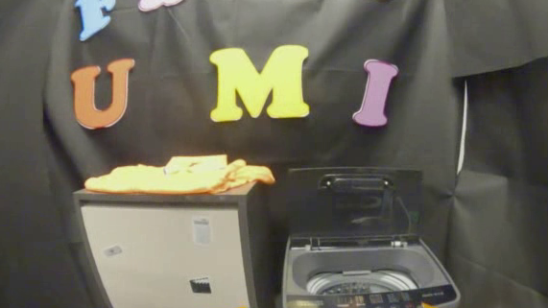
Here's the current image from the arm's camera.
How much more remote from the camera is the point at x=354, y=127 than the yellow-orange garment at x=178, y=177? Reply in plain English. Answer: I'd say 48.2 cm.
Roughly how far is the yellow-orange garment at x=178, y=177 from the grey cabinet at x=169, y=274 in the actual scene? Reply in plain English. Answer: I get 24.4 cm.
From this vantage point, how far off is the grey cabinet at x=169, y=274? Reply in plain English. Answer: Maybe 60.3 cm.
Pick the nearer of the point at x=96, y=298 and the point at x=370, y=280. Reply in plain English. Answer: That's the point at x=370, y=280.
distance camera the point at x=459, y=76
Reply in plain English. Answer: Around 95.6 cm.
nearer the camera? the point at x=118, y=36 or the point at x=533, y=174
Reply in plain English. Answer: The point at x=533, y=174 is in front.
